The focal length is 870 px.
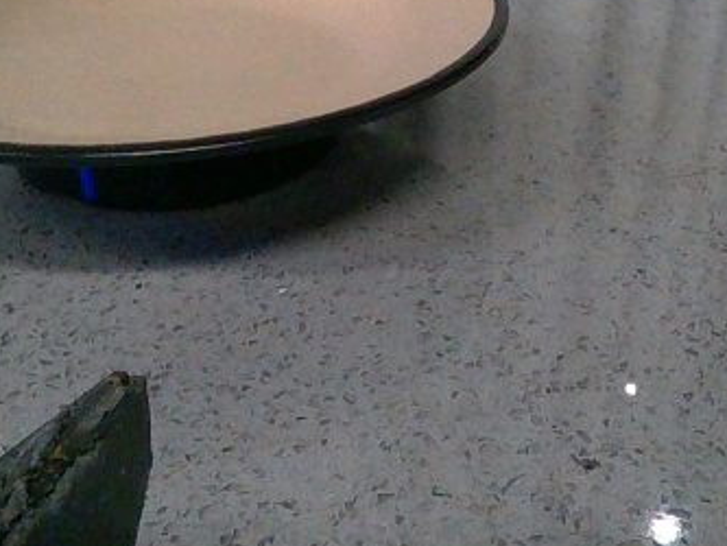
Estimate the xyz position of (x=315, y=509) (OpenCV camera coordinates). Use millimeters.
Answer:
(-9, 46, 176)

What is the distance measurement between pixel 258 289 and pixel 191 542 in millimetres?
81

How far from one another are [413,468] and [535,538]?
2.9cm

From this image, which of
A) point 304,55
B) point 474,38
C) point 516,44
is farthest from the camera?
point 516,44

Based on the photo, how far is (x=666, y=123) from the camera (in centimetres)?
31.7

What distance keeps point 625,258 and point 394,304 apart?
0.227 feet

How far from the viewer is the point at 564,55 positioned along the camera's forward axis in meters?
0.37

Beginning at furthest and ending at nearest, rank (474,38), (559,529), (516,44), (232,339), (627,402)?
1. (516,44)
2. (474,38)
3. (232,339)
4. (627,402)
5. (559,529)

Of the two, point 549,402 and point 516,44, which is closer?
point 549,402

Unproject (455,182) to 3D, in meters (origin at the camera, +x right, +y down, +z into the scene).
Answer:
(0.030, -0.030, 0.282)

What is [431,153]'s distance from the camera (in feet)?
0.98

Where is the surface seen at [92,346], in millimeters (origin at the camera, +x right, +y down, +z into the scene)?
(-66, 18, 219)

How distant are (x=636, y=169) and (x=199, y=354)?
0.16m

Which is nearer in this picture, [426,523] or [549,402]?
[426,523]

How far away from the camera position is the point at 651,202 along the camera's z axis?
0.27m

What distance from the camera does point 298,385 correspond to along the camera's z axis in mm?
205

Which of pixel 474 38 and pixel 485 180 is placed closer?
pixel 474 38

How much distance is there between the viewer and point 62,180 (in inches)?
11.27

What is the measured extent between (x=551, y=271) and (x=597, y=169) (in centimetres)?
6.5

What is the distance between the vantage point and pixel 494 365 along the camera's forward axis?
0.21 m

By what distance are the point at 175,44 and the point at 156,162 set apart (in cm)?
14.3

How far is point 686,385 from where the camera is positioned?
0.20 meters

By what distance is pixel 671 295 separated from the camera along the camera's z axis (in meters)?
0.23
